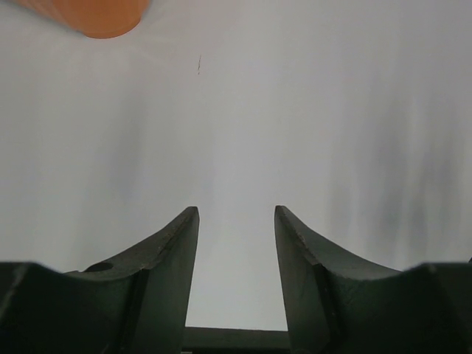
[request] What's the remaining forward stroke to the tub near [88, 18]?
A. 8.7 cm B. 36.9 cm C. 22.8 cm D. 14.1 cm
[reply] C.
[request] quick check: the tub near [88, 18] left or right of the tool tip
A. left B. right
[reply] A.
